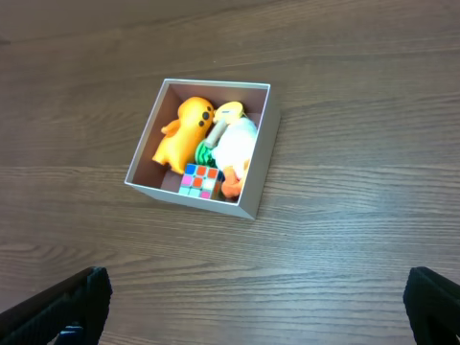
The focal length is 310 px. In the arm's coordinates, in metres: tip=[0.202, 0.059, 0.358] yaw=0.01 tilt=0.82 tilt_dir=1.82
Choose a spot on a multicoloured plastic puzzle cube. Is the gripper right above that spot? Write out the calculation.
Multicoloured plastic puzzle cube: pixel (201, 180)
Spot straight below the gripper: (319, 289)
Offset right in the picture ≈ -0.164 m
Offset up in the picture ≈ 0.156 m
Picture right, in the arm's axes = (cos(yaw), sin(yaw)) = (cos(0.01), sin(0.01)) = (1.000, 0.010)
Picture up, in the arm's axes = (-sin(yaw), cos(yaw)) = (-0.010, 1.000)
Move = offset right × picture right + offset up × picture up = -0.164 × (1.000, 0.010) + 0.156 × (-0.010, 1.000) = (-0.166, 0.154) m
New position = tip + move = (0.202, 0.059) + (-0.166, 0.154) = (0.036, 0.213) m
Length of the move = √((-0.166)² + 0.154²) = 0.226 m
Lined up (within 0.02 m)? 0.226 ≥ 0.02, so no
